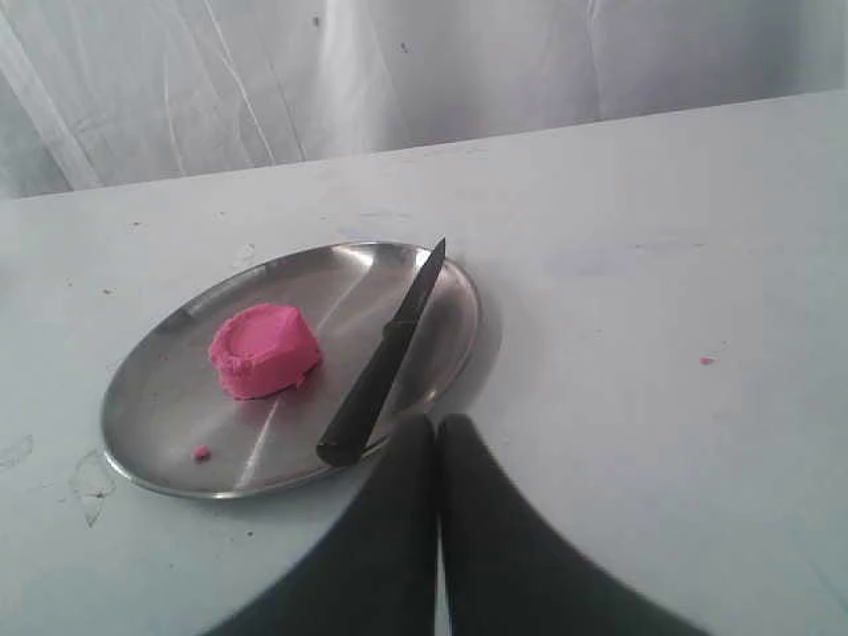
Sighting down the gripper, is the black knife seen at (383, 357) within 2 in of that line? Answer yes or no. no
to reach the tiny pink crumb seen at (199, 453) do the jaws go right? Answer yes or no. no
How far apart sideways are the gripper tips and the pink dough seen at (265, 350), and in what direction? Looks like 4.0 in left.
What's the approach distance from the fingertips to the tiny pink crumb seen at (199, 453)? The tiny pink crumb seen at (199, 453): 9.3 in.
How far is the steel plate seen at (159, 398) from the end effector fingertips? The steel plate seen at (159, 398) is 15.4 in away.
What's the forward offset of the black knife seen at (383, 357) from the fingertips along the tool axis? Estimated 9.9 in.
